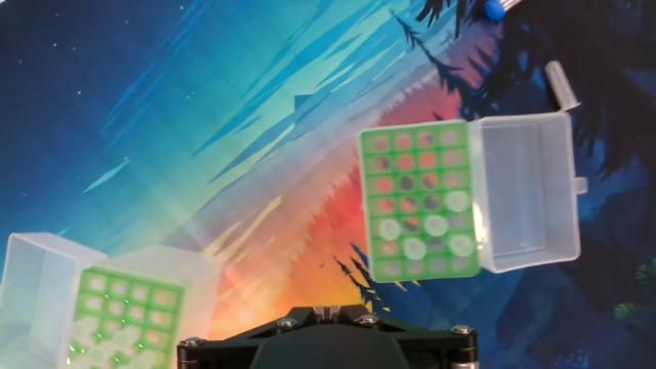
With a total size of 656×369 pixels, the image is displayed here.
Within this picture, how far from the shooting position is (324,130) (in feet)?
1.651

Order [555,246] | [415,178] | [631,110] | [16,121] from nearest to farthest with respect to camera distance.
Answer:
[415,178] → [555,246] → [631,110] → [16,121]

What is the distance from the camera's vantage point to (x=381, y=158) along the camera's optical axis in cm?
36.8

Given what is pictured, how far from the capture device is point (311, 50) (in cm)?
49.9

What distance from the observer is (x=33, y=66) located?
514 millimetres

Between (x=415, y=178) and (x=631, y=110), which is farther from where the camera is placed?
(x=631, y=110)

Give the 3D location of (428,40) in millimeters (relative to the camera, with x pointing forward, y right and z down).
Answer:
(492, 103, -160)

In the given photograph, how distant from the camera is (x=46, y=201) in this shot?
0.522 meters

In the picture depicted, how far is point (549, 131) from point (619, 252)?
0.182 m

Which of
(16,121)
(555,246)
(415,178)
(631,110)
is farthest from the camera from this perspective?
(16,121)

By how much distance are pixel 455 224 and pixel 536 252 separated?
0.419 feet

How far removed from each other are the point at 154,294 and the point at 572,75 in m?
0.461

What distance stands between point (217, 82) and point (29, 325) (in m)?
0.315

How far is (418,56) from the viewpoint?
49.4 centimetres

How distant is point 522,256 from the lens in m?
0.429

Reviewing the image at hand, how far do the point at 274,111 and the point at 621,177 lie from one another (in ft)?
1.237

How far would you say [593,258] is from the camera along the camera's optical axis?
19.60 inches

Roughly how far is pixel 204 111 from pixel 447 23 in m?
0.277

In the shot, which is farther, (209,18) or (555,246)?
(209,18)

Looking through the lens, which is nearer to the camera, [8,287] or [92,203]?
[8,287]

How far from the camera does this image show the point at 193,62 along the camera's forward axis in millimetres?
506

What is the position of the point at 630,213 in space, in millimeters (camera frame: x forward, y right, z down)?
(493, 318, 24)

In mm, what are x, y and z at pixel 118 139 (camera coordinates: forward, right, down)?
(514, -237, -56)
